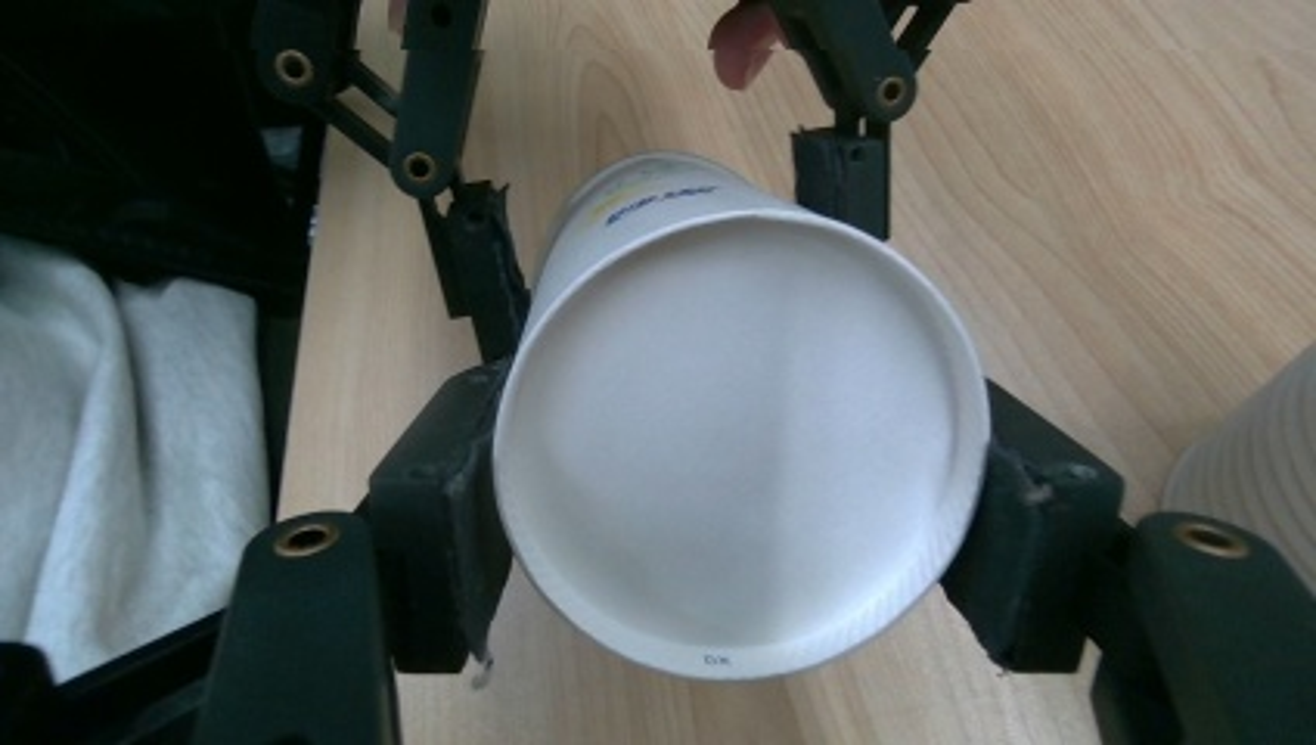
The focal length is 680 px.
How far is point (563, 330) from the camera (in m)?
0.071
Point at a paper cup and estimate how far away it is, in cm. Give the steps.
Pixel: (743, 436)
Edge pixels: (658, 669), (819, 218)
Apparent size = √((819 − 658)² + (669 − 218)²) = 479 px
Physical size ≈ 5.2 cm
Distance from the camera = focal length × physical size ÷ apparent size = 680 × 5.2 ÷ 479 = 7.4 cm
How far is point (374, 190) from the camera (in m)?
0.279
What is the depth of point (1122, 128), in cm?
22.7
